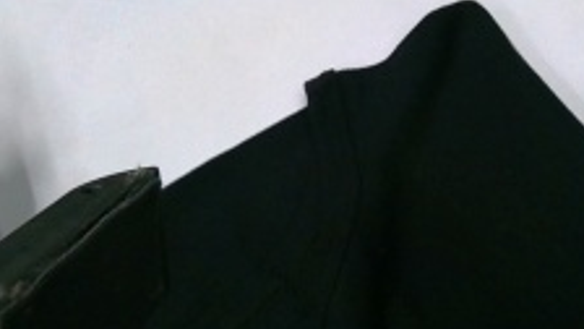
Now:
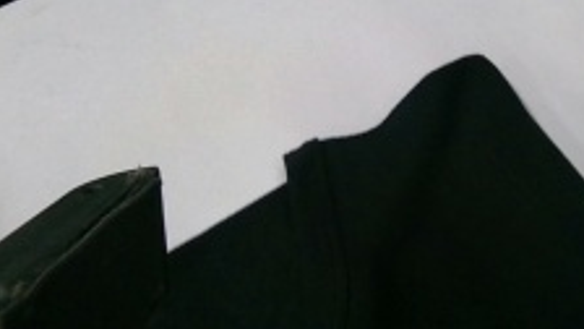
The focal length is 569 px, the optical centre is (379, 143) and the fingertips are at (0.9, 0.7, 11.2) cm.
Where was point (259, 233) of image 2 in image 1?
[282, 147]
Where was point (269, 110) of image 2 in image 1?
[292, 49]
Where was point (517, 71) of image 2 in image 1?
[505, 15]
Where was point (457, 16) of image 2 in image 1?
out of view
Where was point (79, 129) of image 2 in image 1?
[125, 67]
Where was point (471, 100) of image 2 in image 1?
[465, 38]
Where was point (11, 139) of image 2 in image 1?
[66, 75]
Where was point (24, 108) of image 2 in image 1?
[76, 50]
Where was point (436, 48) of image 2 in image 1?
out of view
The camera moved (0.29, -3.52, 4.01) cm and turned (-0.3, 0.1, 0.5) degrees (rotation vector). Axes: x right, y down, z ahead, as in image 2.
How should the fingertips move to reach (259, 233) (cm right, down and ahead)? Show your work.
In image 1: (282, 147)
Lens distortion: small
Corrected for the turn = (282, 147) rotated by (0.3, -0.1, -0.5) degrees = (281, 145)
Shift in y = 145 - 233 = -88 px
Pixels from centre = 145 - 143 = 2 px
Depth = (focal length · move down - pixels from centre · move ahead) / shift = (569 · (-3.52) - 2 · 4.01) / (-88) = (-2002.88 - 8.02) / (-88) = -2010.9 / (-88) = 22.9 cm
Right of the camera = (x - centre x) · depth / focal length = (259 - 379) · 22.9 / 569 = -4.8 cm
Down from the camera = (y - centre y) · depth / focal length = (233 - 143) · 22.9 / 569 = 3.6 cm
Offset = (right, down, depth) - fingertips = (-4.8, 3.6, 22.9) - (0.9, 0.7, 11.2) = (-5.7, 2.9, 11.7) cm
Between the fingers? no
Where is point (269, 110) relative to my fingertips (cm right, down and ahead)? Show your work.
In image 1: (292, 49)
Lens distortion: small
Corrected for the turn = (292, 49) rotated by (0.3, -0.1, -0.5) degrees = (290, 47)
Shift in y = 47 - 110 = -63 px
Pixels from centre = 47 - 143 = -96 px
Depth = (focal length · move down - pixels from centre · move ahead) / shift = (569 · (-3.52) - (-96) · 4.01) / (-63) = (-2002.88 - (-384.96)) / (-63) = -1617.92 / (-63) = 25.7 cm
Right of the camera = (x - centre x) · depth / focal length = (269 - 379) · 25.7 / 569 = -5.0 cm
Down from the camera = (y - centre y) · depth / focal length = (110 - 143) · 25.7 / 569 = -1.5 cm
Offset = (right, down, depth) - fingertips = (-5.0, -1.5, 25.7) - (0.9, 0.7, 11.2) = (-5.9, -2.2, 14.5) cm
Between the fingers? no
